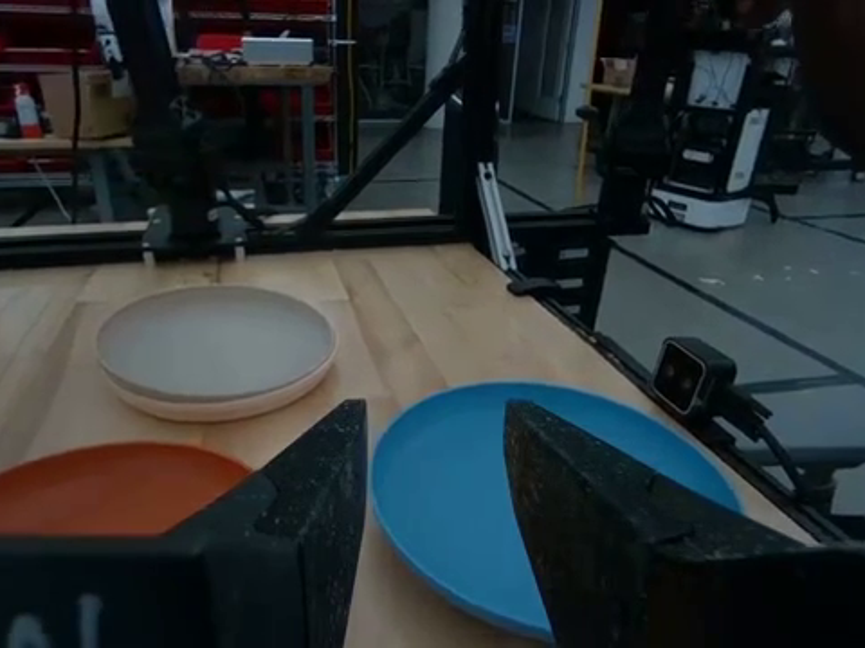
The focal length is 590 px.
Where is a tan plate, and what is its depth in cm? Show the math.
Pixel: (213, 344)
Edges: (98, 346), (336, 346)
Size in the image = 336 - 98 = 238 px
True size ≈ 18.9 cm
Depth = focal length × true size / size in the image = 590 × 18.9 / 238 = 46.9 cm
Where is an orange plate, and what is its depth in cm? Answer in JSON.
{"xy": [125, 488], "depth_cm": 33.3}
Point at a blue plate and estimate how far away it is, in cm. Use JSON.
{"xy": [442, 497], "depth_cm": 33.9}
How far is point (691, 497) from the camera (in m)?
0.069
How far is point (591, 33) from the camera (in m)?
5.026
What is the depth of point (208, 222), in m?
0.707
